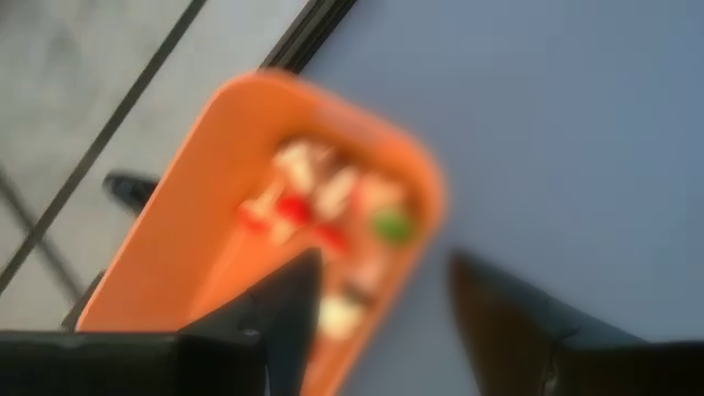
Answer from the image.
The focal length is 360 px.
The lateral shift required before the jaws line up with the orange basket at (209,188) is 105 millimeters to the left.
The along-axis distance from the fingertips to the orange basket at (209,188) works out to 124 millimeters.
